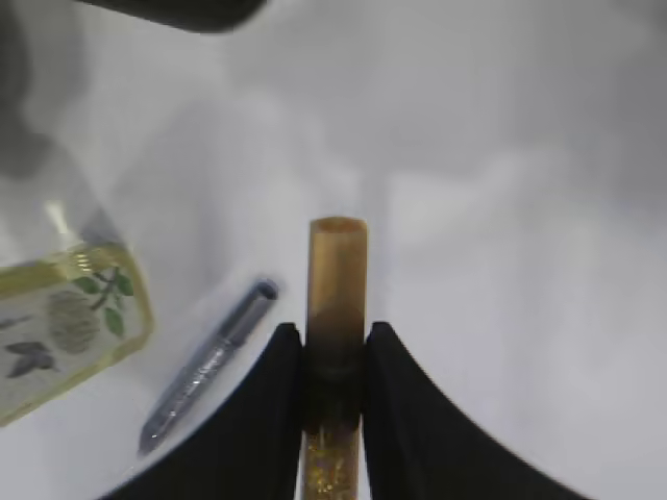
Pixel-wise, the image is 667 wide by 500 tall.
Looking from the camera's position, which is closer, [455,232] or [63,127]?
[455,232]

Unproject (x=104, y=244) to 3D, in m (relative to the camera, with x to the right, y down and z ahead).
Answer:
(-0.122, 0.007, 0.271)

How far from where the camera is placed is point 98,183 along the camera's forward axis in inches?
10.50

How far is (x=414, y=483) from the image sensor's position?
62mm

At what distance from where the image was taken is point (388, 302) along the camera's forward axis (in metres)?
0.226

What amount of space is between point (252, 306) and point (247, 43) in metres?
0.118

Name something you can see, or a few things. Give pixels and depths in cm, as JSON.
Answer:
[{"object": "tube", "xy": [336, 313], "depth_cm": 10.5}]

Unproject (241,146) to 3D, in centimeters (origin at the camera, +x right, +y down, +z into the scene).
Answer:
(-4.3, -3.8, 23.3)

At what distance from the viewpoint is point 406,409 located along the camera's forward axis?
0.081 metres

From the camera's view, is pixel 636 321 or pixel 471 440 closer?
pixel 471 440

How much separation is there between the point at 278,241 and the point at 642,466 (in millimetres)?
176

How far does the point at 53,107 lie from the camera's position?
10.42 inches

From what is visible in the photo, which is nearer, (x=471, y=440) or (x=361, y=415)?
(x=471, y=440)

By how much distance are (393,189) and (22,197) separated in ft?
0.697

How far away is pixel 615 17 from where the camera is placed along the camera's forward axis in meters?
0.173

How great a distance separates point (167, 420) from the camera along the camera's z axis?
0.890 ft

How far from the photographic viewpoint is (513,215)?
199 mm

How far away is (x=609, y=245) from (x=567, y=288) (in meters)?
0.022
